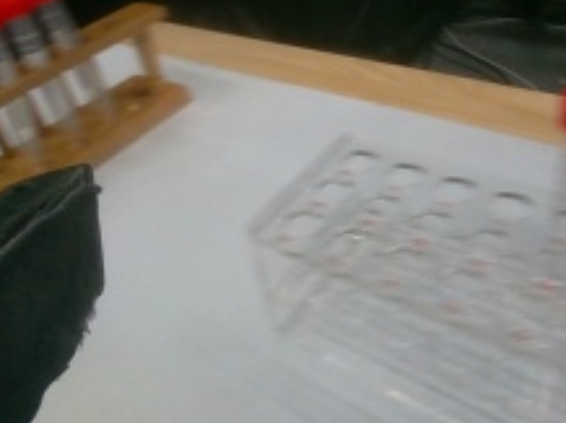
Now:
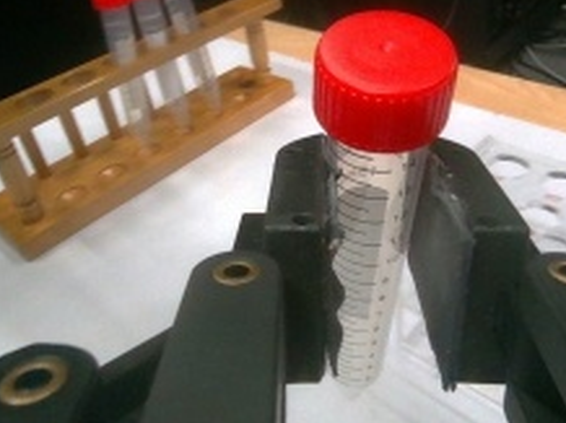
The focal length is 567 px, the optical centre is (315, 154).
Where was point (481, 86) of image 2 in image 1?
[371, 78]
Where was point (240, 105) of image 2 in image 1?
[134, 114]
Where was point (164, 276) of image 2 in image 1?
hidden
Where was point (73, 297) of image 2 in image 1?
out of view
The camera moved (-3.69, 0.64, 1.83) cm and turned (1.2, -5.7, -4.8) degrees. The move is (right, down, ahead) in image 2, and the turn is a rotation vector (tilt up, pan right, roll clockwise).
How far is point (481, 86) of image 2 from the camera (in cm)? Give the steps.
Match in image 1: (371, 78)
Lens distortion: small
Without the rotation = (371, 78) rotated by (-1.2, 5.7, 4.8) degrees = (434, 96)
Shift in x = 434 - 481 = -47 px
Pixels from centre = 434 - 315 = 119 px
Depth = (focal length × move right - pixels from centre × move ahead) / shift = (567 × (-3.69) - 119 × 1.83) / (-47) = (-2092.23 - 217.77) / (-47) = -2310 / (-47) = 49.1 cm
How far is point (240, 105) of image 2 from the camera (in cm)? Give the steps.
Match in image 1: (134, 114)
Lens distortion: small
Without the rotation = (134, 114) rotated by (-1.2, 5.7, 4.8) degrees = (198, 115)
Shift in x = 198 - 240 = -42 px
Pixels from centre = 198 - 315 = -117 px
Depth = (focal length × move right - pixels from centre × move ahead) / shift = (567 × (-3.69) - (-117) × 1.83) / (-42) = (-2092.23 - (-214.11)) / (-42) = -1878.12 / (-42) = 44.7 cm
